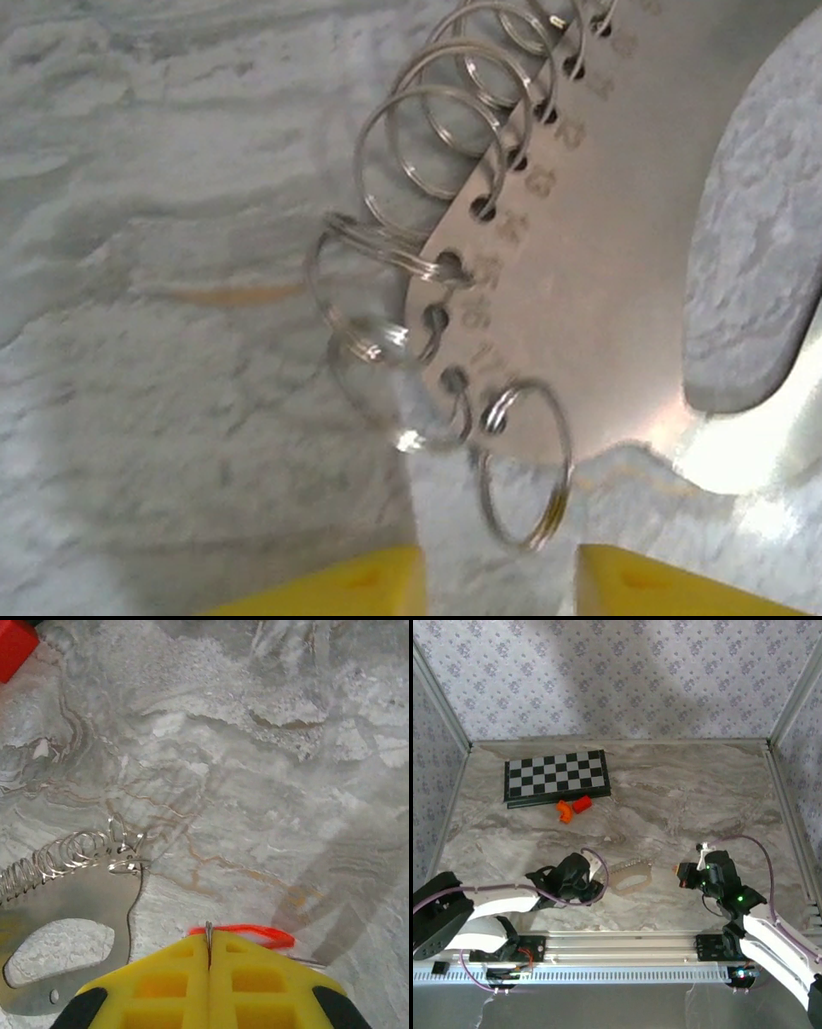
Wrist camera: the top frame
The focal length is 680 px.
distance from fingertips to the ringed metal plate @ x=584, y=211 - 2.4 inches.
